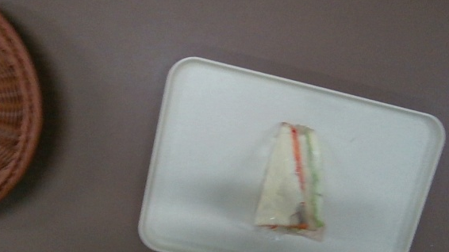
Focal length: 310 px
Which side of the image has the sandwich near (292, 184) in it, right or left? Right.
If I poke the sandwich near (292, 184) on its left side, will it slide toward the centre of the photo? No.
